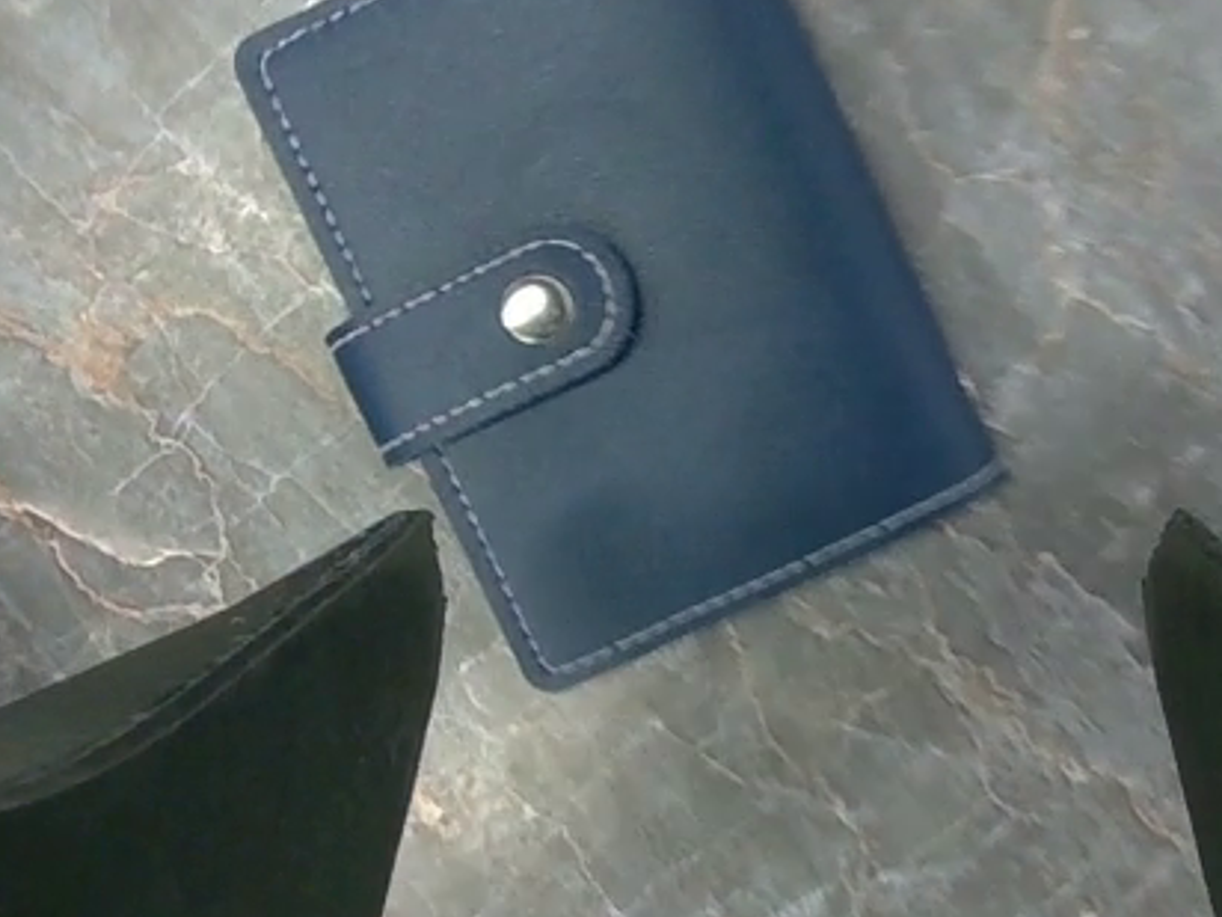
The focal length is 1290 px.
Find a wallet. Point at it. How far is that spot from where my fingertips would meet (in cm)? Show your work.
Where the fingertips would meet: at (792, 535), depth ≈ 15.0 cm
Wallet: at (642, 348), depth ≈ 18.2 cm
Forward = object depth - fingertip depth = 18.2 - 15.0 = 3.2 cm
Right of the fingertips ≈ -2.2 cm
Down from the fingertips ≈ -2.3 cm
Total distance = √(forward² + right² + down²) = √(3.2² + (-2.2)² + (-2.3)²) = 4.5 cm
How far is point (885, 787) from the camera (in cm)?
20.6
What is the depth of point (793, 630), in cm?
20.3
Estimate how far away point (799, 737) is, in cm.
20.4
